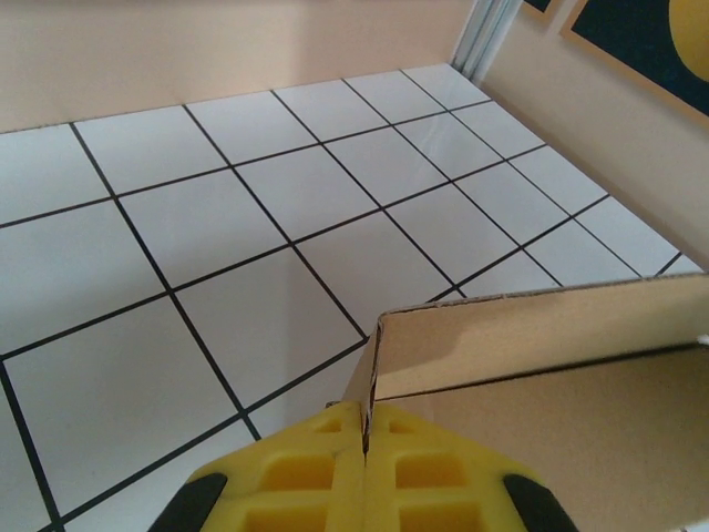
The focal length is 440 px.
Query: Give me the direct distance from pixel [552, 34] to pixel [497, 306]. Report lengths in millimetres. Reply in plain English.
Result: The estimated distance from pixel [497, 306] to pixel [552, 34] is 593 mm.
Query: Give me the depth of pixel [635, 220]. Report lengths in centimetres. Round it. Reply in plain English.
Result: Pixel [635, 220] is at a depth of 51 cm.
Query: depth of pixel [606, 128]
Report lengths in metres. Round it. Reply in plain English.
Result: From the viewpoint of this photo, pixel [606, 128] is 0.54 m away.
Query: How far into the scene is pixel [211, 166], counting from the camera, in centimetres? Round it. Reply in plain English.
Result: From the viewpoint of this photo, pixel [211, 166] is 38 cm away.
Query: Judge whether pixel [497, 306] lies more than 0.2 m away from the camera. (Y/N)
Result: N
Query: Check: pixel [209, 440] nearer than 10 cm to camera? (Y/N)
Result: N
